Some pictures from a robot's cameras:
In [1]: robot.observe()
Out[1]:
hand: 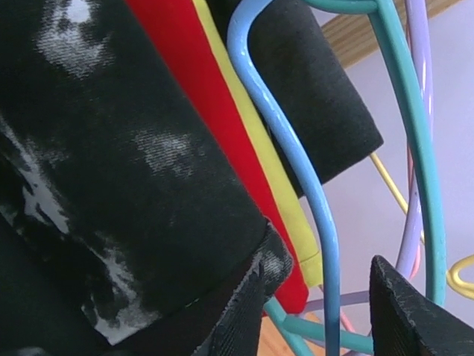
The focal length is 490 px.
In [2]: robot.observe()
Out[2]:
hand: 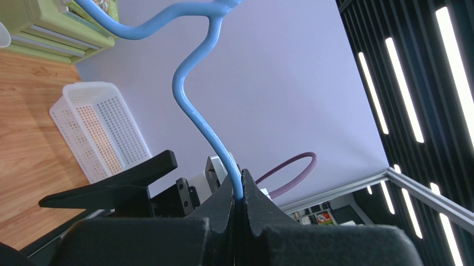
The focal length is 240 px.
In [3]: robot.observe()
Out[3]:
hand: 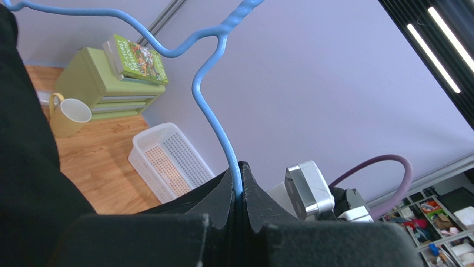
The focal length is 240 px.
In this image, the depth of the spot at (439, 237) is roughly 397.8 centimeters.
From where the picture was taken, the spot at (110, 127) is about 87.5 centimeters away.
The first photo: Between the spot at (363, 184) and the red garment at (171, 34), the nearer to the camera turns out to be the red garment at (171, 34).
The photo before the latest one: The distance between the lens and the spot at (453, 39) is 192.1 centimeters.
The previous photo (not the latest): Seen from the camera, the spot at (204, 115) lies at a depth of 89.2 centimeters.
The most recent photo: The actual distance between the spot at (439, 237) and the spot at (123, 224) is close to 543.4 centimeters.
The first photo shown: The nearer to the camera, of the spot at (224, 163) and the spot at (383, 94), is the spot at (224, 163).
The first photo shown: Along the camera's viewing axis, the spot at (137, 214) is 18.2 centimeters out.
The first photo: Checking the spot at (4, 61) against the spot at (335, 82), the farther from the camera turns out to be the spot at (335, 82).
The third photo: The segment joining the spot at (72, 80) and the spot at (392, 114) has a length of 101.9 centimeters.
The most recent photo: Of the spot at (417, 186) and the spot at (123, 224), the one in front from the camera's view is the spot at (123, 224).
